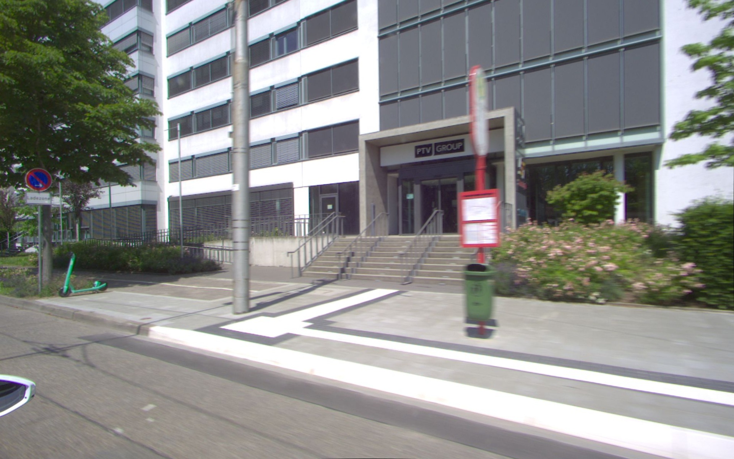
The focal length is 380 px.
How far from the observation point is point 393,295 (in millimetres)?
8799

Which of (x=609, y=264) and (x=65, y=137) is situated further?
(x=65, y=137)

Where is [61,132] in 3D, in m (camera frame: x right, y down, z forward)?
(-8.86, -2.90, 10.87)

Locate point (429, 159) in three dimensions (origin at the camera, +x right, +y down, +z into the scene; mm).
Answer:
(2649, -3139, 15957)

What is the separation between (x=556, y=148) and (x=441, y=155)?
169 inches

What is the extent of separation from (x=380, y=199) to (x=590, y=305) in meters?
11.2

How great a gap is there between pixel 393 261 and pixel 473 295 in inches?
283

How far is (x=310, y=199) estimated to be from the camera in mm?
21612

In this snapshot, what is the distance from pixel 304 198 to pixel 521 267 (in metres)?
15.3

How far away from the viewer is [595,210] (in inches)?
431

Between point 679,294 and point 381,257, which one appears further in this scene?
point 381,257

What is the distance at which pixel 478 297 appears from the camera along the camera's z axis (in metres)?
4.82

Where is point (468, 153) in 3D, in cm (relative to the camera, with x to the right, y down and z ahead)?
(406, -322, 1507)

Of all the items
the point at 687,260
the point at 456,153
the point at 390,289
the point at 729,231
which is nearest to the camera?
the point at 729,231

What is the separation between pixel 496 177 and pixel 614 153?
4298 millimetres

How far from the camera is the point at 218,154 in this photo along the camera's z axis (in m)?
25.9

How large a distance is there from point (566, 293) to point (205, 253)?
17650mm

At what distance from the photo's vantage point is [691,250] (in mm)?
6527

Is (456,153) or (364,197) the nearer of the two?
(456,153)

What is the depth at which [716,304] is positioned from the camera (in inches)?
251

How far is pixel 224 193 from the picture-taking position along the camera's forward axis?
25.2m

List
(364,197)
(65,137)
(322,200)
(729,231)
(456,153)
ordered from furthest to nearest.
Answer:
(322,200), (364,197), (456,153), (65,137), (729,231)

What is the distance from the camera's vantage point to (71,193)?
2602 cm
